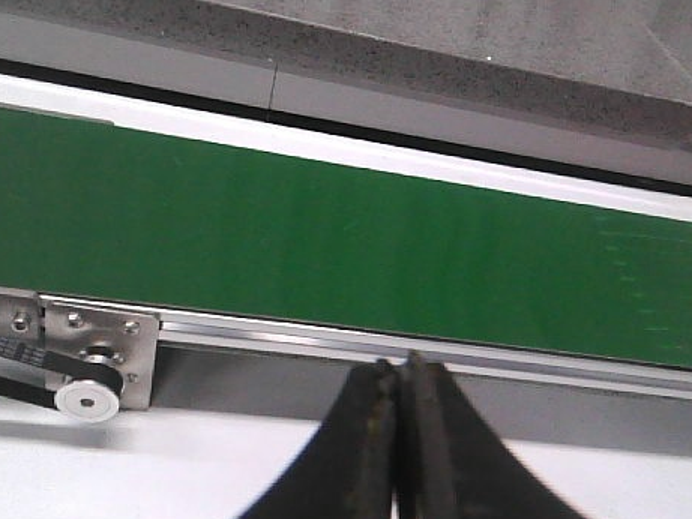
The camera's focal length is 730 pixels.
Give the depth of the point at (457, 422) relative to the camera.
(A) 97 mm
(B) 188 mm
(A) 97 mm
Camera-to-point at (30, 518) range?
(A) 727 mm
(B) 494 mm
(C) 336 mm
(C) 336 mm
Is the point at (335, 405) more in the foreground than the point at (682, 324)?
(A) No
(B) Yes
(B) Yes
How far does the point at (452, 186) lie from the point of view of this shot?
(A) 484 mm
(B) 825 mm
(A) 484 mm
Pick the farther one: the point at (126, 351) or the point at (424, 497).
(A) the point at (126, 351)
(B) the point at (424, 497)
(A) the point at (126, 351)
